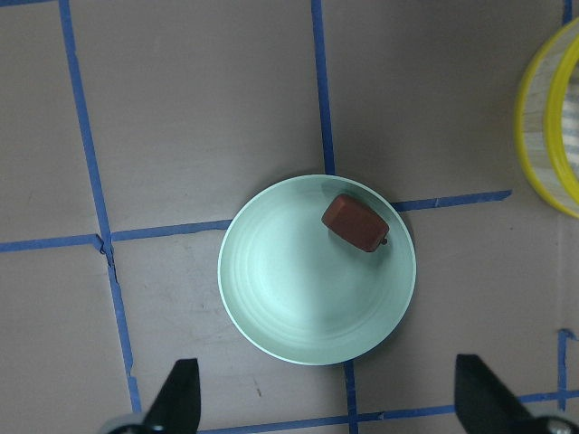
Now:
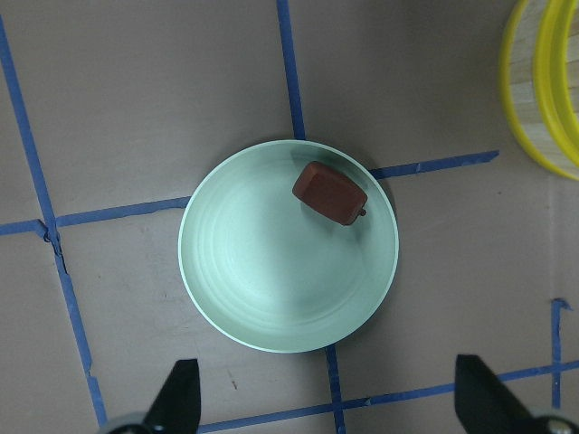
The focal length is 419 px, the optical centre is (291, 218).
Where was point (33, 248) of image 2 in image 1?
[90, 258]
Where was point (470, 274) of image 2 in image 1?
[482, 302]
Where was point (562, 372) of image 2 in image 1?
[567, 400]
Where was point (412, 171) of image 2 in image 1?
[430, 205]
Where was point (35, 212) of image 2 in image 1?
[94, 228]
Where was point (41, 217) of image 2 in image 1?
[98, 232]
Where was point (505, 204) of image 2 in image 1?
[516, 239]
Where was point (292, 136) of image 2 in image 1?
[323, 171]
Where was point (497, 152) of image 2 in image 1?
[510, 191]
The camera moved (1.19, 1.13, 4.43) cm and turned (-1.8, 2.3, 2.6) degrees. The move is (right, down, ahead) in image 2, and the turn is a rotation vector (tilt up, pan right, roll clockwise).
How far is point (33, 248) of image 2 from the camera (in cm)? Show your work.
Match in image 1: (90, 258)
Lens distortion: small
Corrected for the turn = (90, 258) rotated by (1.8, -2.3, -2.6) degrees = (71, 255)
Disparity in x = 71 - 33 = 38 px
Pixels from centre = 71 - 291 = -220 px
Depth = (focal length · move right - pixels from centre · move ahead) / disparity = (419 · 1.19 - (-220) · 4.43) / 38 = (498.61 - (-974.6)) / 38 = 1473.21 / 38 = 38.8 cm
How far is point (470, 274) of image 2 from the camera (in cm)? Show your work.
Match in image 1: (482, 302)
Lens distortion: small
Corrected for the turn = (482, 302) rotated by (1.8, -2.3, -2.6) degrees = (464, 279)
Disparity in x = 464 - 470 = -6 px, too small to triangulate
Depth ≈ 42.2 cm
